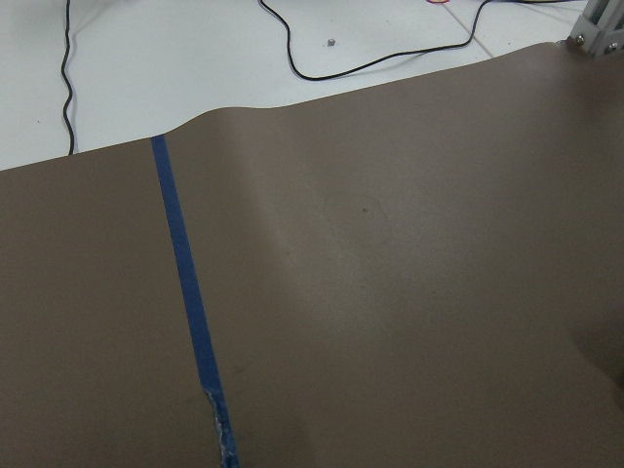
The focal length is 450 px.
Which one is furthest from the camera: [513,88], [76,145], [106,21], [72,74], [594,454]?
[106,21]

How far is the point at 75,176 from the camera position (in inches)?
12.59

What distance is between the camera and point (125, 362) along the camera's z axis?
9.68 inches

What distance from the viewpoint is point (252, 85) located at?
543 millimetres

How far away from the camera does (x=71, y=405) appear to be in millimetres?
233

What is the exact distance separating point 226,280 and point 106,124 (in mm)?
326

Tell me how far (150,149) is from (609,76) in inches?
15.01

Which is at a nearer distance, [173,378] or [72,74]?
[173,378]

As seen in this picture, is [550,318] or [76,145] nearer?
[550,318]

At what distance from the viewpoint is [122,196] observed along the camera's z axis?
31.0 centimetres

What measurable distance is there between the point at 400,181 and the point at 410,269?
71 millimetres

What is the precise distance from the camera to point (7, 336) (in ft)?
0.83

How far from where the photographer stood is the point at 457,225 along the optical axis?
11.66 inches

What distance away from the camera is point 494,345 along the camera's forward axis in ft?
0.82

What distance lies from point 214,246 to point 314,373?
4.05 inches

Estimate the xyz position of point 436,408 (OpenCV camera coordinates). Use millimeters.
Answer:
(63, 88, 232)

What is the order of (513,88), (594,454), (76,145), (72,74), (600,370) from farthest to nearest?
(72,74) → (76,145) → (513,88) → (600,370) → (594,454)

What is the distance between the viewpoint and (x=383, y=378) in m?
0.24

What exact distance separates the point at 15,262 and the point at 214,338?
14.0 cm

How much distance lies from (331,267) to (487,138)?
16.4 cm

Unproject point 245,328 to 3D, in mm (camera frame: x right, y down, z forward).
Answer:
(-38, 52, 256)

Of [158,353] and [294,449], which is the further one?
[158,353]

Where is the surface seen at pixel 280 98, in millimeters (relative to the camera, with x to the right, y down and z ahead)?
(-38, -161, 530)
